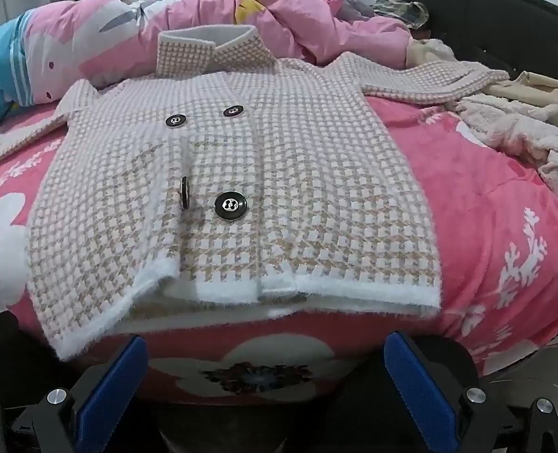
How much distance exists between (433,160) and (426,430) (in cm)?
34.1

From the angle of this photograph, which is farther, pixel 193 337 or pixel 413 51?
pixel 413 51

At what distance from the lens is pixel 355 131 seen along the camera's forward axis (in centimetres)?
33.9

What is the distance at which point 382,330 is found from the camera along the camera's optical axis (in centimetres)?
23.2

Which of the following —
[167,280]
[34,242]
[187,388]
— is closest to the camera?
[167,280]

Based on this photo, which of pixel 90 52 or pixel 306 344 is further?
pixel 90 52

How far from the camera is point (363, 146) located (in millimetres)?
317

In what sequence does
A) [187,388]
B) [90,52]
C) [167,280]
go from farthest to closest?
1. [90,52]
2. [187,388]
3. [167,280]

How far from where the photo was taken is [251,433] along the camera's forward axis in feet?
1.699

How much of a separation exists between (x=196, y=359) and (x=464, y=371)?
0.795 feet

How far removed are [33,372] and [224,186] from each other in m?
0.325

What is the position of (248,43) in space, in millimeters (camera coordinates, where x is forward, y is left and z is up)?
(487, 55, 364)

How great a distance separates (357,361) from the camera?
0.265 metres

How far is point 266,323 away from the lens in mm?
224

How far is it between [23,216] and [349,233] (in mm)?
366

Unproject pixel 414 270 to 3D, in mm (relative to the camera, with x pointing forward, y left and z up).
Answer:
(209, -107, -32)

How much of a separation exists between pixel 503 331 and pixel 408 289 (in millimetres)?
190

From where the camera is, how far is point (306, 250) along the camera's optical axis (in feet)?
0.721

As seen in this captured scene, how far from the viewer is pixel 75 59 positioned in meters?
0.463

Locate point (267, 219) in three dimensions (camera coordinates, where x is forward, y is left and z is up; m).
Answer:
(0.240, 0.009, 0.006)

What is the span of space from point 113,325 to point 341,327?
7.50 inches

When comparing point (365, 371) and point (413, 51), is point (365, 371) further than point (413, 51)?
No

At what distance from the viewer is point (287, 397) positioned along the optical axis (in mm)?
370
